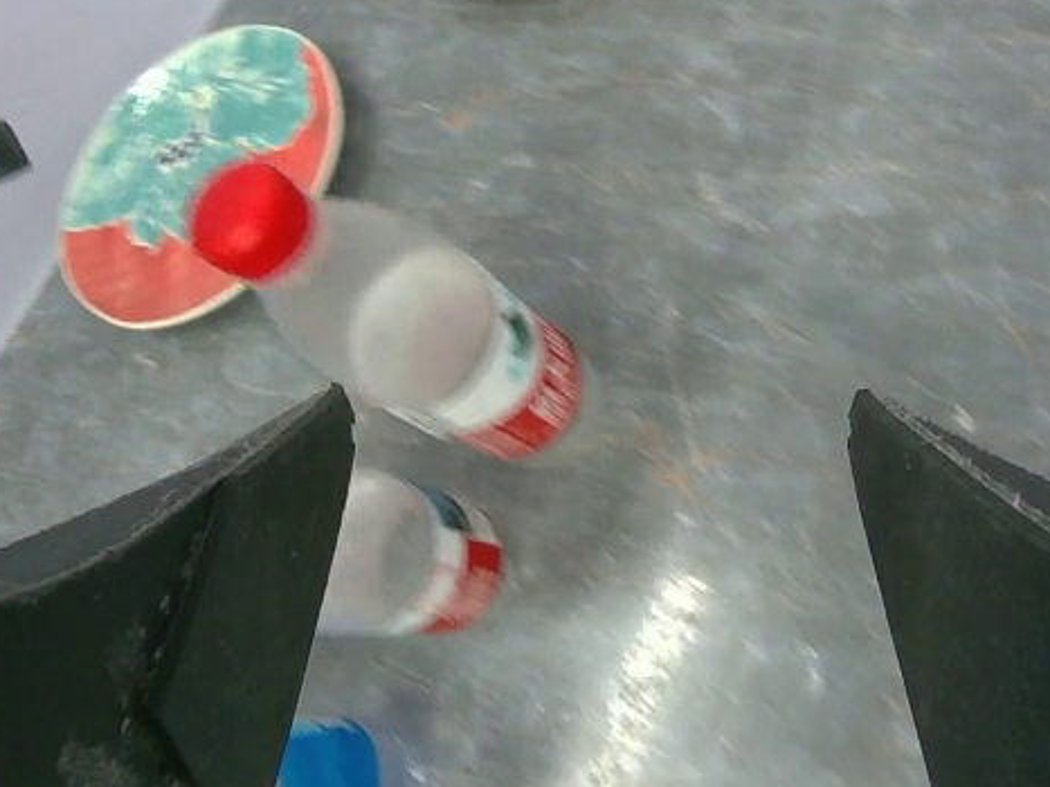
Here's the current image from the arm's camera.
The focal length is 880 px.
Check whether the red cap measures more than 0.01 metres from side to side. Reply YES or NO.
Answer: YES
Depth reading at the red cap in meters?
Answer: approx. 0.24 metres
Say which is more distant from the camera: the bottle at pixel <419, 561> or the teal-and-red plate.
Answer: the teal-and-red plate
